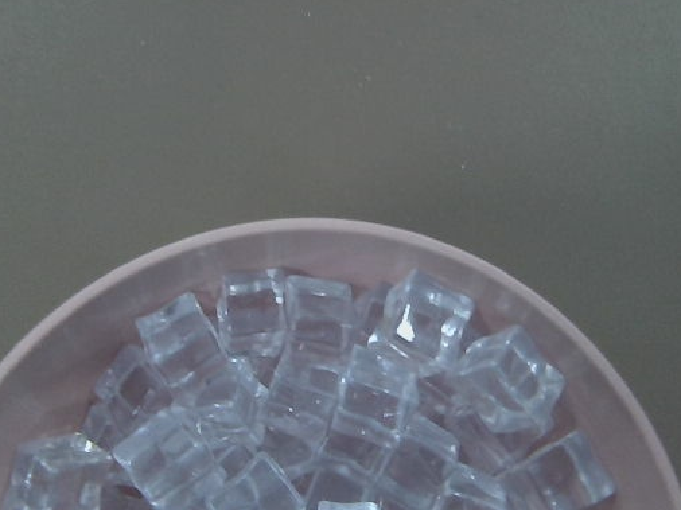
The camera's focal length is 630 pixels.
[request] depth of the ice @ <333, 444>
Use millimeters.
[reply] Roughly 198 mm
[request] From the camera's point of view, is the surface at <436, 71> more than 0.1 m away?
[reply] Yep
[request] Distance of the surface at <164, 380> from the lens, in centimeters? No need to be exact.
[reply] Roughly 19 cm
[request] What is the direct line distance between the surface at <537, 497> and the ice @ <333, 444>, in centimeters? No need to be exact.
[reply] Roughly 6 cm
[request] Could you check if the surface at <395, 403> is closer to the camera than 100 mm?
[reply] Nope
